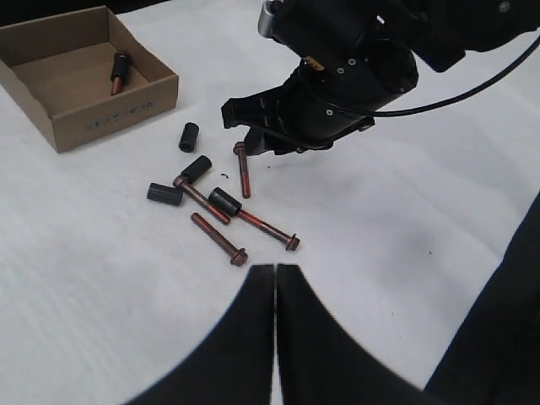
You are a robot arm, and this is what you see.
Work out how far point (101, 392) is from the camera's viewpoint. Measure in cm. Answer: 32
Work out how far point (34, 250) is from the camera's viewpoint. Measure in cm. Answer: 37
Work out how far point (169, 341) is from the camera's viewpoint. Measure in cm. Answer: 36
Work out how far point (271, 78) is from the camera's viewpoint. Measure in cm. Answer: 60
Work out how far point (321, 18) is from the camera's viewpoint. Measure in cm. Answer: 28
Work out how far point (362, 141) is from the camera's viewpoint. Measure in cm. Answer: 57
